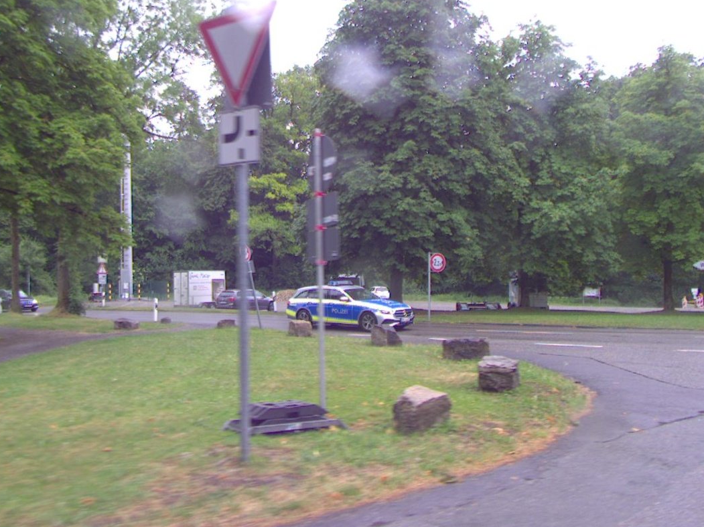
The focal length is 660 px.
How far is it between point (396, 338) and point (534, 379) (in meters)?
7.15

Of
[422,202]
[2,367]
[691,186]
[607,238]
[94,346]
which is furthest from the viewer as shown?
[691,186]

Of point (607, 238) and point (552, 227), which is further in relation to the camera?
point (607, 238)

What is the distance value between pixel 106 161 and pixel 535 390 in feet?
45.5

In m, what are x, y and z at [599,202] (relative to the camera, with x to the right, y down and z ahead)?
(11.10, -2.67, 31.86)

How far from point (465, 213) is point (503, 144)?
12.7 feet

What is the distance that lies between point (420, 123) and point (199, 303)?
51.2 ft

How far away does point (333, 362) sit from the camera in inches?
474

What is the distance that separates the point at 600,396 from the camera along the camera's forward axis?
891 cm

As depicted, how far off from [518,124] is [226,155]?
3051cm

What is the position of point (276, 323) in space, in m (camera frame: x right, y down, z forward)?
(-2.50, 1.91, 21.63)

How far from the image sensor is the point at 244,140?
195 inches

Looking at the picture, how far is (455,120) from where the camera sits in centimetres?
2981

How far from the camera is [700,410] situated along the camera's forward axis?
329 inches

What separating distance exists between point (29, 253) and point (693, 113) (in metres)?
51.4

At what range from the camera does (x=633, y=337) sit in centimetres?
1723

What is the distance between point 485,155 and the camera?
3120 centimetres

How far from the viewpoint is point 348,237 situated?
30.9m

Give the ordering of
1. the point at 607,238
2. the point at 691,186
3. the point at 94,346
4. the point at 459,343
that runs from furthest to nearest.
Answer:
1. the point at 691,186
2. the point at 607,238
3. the point at 94,346
4. the point at 459,343

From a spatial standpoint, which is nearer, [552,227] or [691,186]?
[552,227]

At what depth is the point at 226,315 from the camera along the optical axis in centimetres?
2320

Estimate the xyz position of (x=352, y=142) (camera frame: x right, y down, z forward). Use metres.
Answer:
(-0.04, -5.31, 30.36)

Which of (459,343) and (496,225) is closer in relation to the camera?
(459,343)
